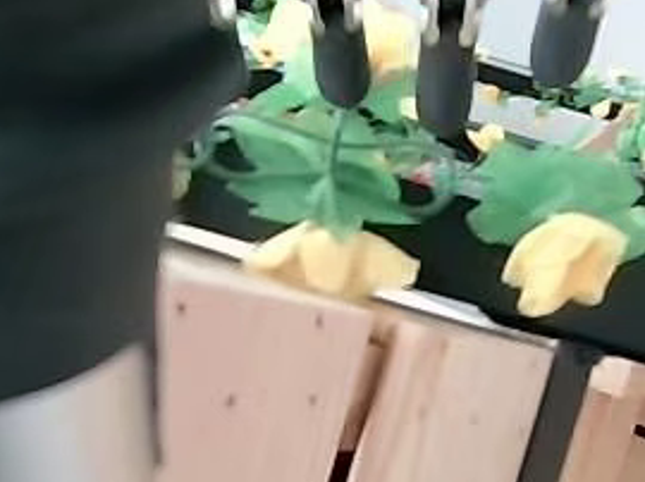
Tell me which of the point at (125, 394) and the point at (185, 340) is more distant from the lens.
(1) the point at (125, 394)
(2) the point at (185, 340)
(2)
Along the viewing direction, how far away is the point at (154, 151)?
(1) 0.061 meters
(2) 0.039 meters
(1)
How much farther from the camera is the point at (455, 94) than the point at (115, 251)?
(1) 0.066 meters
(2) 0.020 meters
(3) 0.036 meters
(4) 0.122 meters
(4)
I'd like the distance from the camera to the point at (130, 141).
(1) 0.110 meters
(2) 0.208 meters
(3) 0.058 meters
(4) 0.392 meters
(3)
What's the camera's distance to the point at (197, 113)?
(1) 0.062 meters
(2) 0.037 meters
(1)
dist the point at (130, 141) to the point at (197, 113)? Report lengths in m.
0.006 meters.
